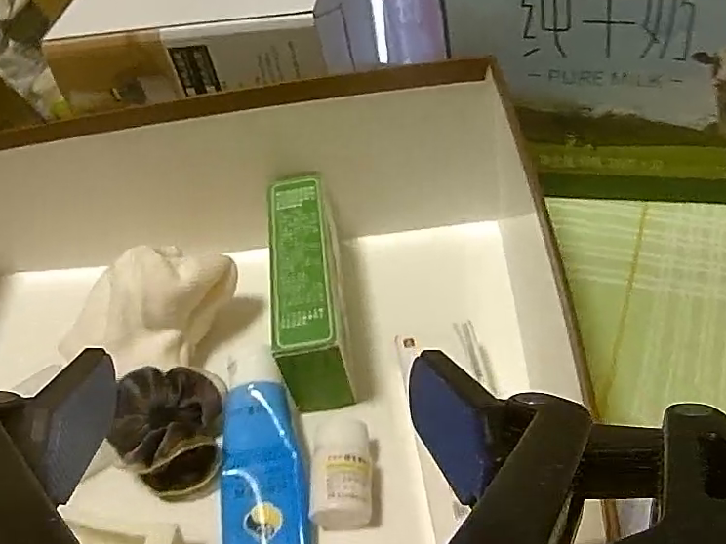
The blue tube at (261, 477) from the dark purple scrunchie at (168, 423), distance? Tell me briefly.
They're about 51 mm apart.
The green carton at (304, 287) from the white cloth at (158, 311), distance? Tell me briefly.
They're about 80 mm apart.
Looking at the picture, what's the actual width of the small white bottle at (343, 472)? Tell me briefly.
Something like 28 mm.
Depth check: which is nearer the camera, the white cloth at (158, 311) or the blue tube at (261, 477)? Tell me briefly.
The blue tube is in front.
